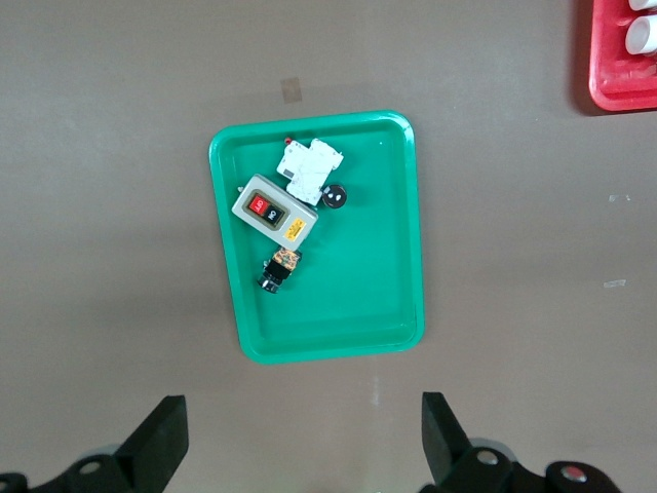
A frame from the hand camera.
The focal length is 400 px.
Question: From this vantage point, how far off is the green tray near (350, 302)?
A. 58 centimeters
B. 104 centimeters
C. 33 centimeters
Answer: A

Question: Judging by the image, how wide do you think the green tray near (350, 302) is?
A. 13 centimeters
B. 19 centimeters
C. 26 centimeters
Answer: C

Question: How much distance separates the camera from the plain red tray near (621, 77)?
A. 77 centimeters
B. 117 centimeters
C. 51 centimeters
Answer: C

